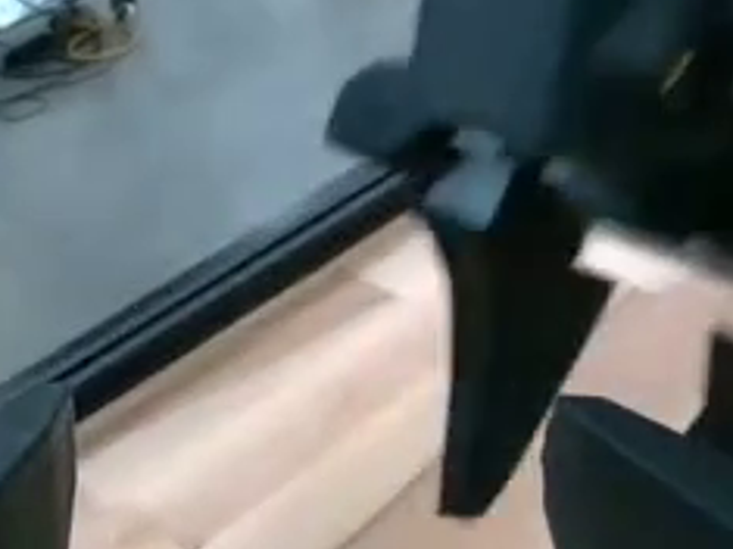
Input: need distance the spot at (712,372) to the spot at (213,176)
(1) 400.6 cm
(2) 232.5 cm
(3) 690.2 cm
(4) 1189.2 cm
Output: 2
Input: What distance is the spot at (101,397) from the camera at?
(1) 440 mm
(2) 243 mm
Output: 1
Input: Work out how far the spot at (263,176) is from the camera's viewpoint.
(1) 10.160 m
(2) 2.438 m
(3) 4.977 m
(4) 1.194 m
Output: 2
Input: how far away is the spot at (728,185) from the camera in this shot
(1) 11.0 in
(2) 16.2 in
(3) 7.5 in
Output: 3
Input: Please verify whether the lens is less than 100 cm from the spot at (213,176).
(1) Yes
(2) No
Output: 2
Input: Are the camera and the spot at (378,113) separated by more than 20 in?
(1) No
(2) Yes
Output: 1
